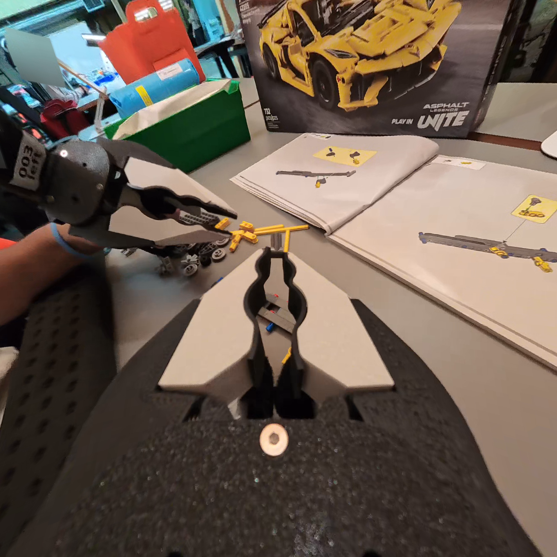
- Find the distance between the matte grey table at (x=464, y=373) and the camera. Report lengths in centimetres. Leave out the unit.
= 15.3
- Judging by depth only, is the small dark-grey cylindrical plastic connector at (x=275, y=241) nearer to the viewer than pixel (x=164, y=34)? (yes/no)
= yes
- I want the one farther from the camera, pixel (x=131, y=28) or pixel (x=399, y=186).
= pixel (x=131, y=28)
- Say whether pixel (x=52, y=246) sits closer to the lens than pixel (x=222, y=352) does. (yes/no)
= no
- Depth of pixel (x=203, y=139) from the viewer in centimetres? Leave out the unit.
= 47.6
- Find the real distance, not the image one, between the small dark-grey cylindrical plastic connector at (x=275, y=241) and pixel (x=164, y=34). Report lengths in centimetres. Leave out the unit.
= 144.1
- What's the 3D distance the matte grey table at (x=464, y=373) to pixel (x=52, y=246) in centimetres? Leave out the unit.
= 43.0
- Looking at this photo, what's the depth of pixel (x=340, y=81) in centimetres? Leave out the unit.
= 36.0
